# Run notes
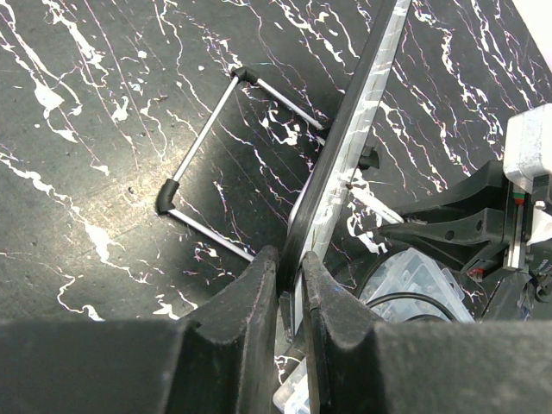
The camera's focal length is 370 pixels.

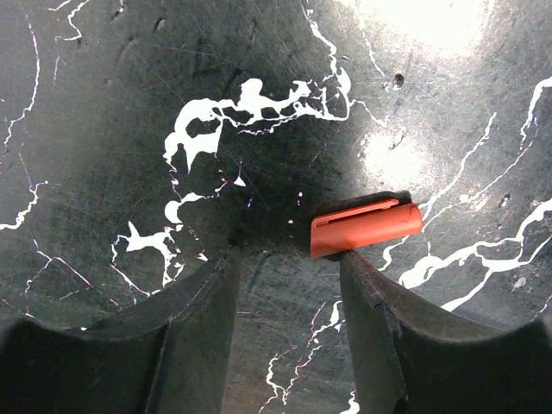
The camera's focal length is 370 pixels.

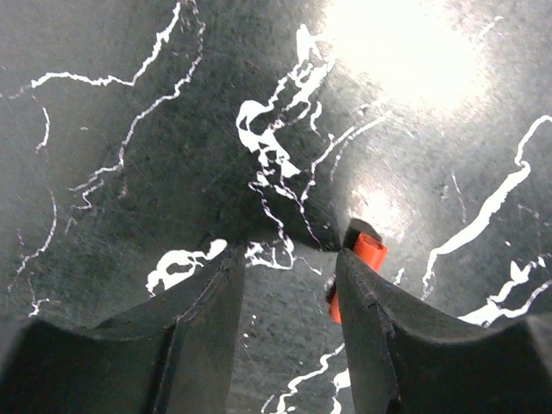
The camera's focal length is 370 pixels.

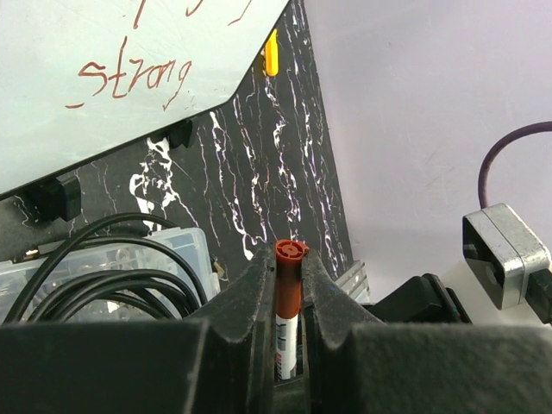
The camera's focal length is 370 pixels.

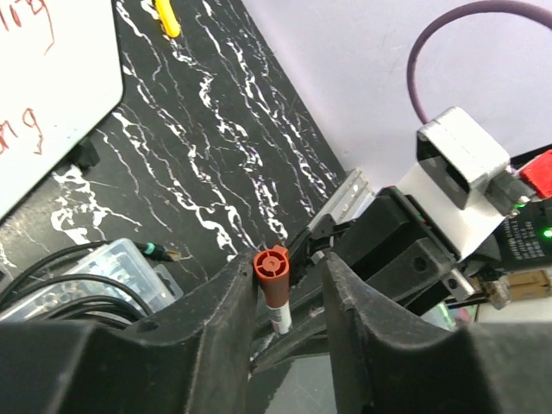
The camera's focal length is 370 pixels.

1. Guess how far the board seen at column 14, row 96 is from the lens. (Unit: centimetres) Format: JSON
{"value_cm": 29.4}
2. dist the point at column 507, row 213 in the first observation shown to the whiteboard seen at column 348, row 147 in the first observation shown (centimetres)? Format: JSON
{"value_cm": 15.7}
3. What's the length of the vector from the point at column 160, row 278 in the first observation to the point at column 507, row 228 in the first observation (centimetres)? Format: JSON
{"value_cm": 24.7}
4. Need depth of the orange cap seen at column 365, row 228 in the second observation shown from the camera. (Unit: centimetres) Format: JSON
{"value_cm": 13.6}
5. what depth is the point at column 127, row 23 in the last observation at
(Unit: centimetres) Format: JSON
{"value_cm": 52.1}
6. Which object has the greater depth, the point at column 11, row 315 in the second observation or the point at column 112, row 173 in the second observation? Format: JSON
{"value": "point at column 11, row 315 in the second observation"}
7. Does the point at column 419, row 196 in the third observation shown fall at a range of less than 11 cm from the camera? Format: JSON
{"value": false}
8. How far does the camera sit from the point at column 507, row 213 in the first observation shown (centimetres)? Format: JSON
{"value_cm": 23.3}
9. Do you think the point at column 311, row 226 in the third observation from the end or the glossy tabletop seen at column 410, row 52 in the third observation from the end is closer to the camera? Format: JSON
{"value": "glossy tabletop seen at column 410, row 52 in the third observation from the end"}
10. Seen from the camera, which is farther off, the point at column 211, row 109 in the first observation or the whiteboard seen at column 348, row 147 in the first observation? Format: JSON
{"value": "point at column 211, row 109 in the first observation"}
